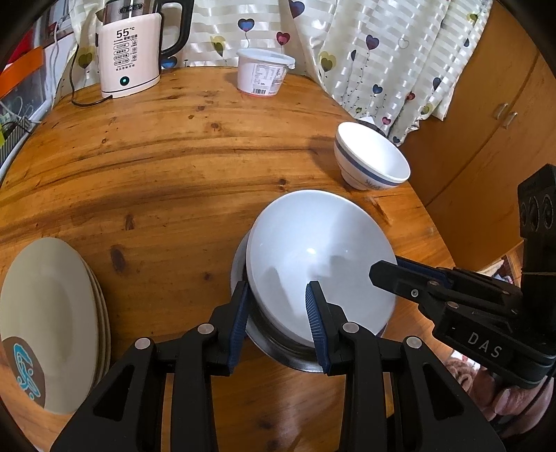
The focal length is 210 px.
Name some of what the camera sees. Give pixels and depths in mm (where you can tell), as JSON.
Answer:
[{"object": "steel bowl", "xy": [278, 344], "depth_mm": 116}, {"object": "white bowl", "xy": [320, 264], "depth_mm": 173}, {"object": "curtain", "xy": [382, 52]}, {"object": "wooden table", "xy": [166, 163], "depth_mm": 218}]

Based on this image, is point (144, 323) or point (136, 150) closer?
point (144, 323)

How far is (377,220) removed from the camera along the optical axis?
0.840ft

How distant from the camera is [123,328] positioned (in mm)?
124

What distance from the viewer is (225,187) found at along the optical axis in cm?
22.0

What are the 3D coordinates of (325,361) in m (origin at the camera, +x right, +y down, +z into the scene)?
(0.018, 0.047, 0.067)

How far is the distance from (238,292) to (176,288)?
0.08 meters

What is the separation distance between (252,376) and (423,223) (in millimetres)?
323

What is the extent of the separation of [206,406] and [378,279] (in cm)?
12.9

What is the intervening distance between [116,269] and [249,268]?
12.9 cm

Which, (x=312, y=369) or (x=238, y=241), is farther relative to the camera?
(x=238, y=241)

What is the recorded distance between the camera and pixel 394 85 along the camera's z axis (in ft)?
2.05

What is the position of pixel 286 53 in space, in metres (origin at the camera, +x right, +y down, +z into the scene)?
(0.032, -0.563, 0.492)

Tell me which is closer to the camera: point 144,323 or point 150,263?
point 144,323

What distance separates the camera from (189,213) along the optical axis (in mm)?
193

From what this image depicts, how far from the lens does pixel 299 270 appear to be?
0.16 m

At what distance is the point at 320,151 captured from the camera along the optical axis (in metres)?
0.30

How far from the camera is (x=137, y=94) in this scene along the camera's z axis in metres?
0.29
